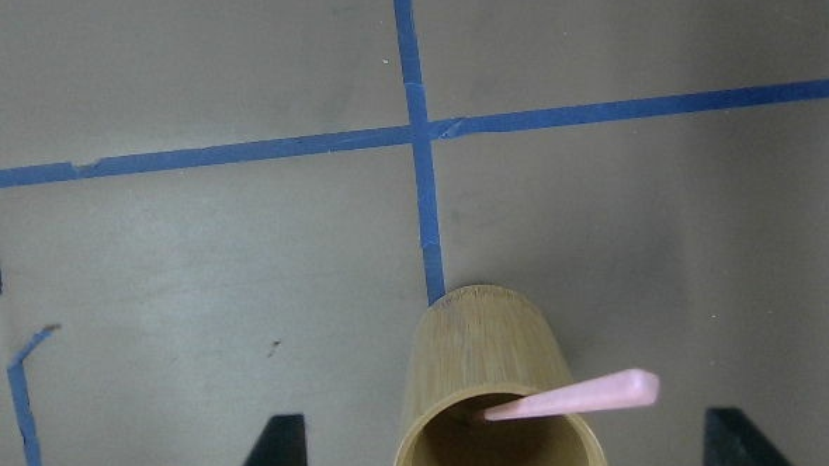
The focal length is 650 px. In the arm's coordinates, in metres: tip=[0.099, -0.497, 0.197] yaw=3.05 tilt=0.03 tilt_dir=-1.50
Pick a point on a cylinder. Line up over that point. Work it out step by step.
Cylinder: at (485, 350)
Spot straight below the gripper: (477, 264)
Gap right in the image ~ 0.001 m
Gap up in the image ~ -0.017 m
Image right, in the arm's axes = (cos(yaw), sin(yaw)) = (cos(3.05), sin(3.05)) = (-0.996, 0.091)
Image up, in the arm's axes = (-sin(yaw), cos(yaw)) = (-0.091, -0.996)
Move = gap right * image right + gap up * image up = 0.001 * (-0.996, 0.091) + (-0.017) * (-0.091, -0.996) = (0.001, 0.017) m
Target = tip + move = (0.099, -0.497) + (0.001, 0.017) = (0.100, -0.480) m
Length of the move = sqrt(0.001**2 + 0.017**2) = 0.017 m
Lined up before moving (within 0.02 m)? 0.017 < 0.02, so yes
